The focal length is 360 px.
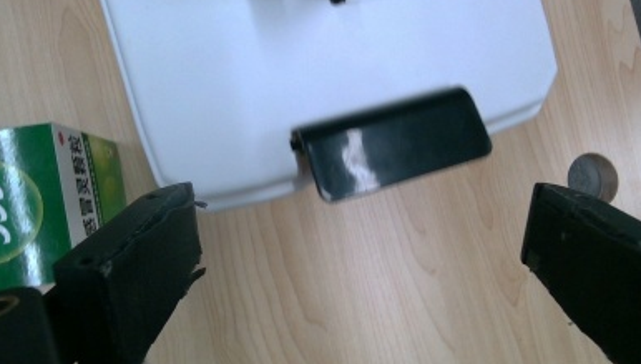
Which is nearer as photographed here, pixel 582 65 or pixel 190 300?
pixel 190 300

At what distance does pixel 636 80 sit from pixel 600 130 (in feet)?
0.198

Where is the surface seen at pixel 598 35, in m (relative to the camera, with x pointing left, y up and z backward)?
(-0.250, 0.131, -0.312)

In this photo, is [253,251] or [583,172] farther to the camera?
[583,172]

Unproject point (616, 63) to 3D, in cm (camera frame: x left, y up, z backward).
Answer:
(-26.7, 10.6, -31.3)

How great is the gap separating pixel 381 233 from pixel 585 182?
19.3 cm

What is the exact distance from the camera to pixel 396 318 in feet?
0.936

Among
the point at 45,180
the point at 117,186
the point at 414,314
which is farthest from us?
the point at 414,314

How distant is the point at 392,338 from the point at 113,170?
243 millimetres

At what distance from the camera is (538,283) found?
29.8 centimetres

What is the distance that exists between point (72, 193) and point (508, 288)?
1.049 feet

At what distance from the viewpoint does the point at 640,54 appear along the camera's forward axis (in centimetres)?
31.6

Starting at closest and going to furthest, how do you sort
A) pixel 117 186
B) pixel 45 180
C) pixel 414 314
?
1. pixel 45 180
2. pixel 117 186
3. pixel 414 314

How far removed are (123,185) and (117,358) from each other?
233 mm

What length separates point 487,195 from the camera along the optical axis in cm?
29.6

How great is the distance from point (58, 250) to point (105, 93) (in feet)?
0.426

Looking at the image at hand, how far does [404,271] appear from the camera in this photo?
287 millimetres

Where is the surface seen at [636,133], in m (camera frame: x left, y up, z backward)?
(-0.284, 0.043, -0.312)

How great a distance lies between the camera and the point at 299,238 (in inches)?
11.03

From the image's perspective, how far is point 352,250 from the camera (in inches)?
11.17

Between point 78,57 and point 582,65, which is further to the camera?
point 582,65

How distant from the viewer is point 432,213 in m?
0.291

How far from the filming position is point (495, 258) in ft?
0.968
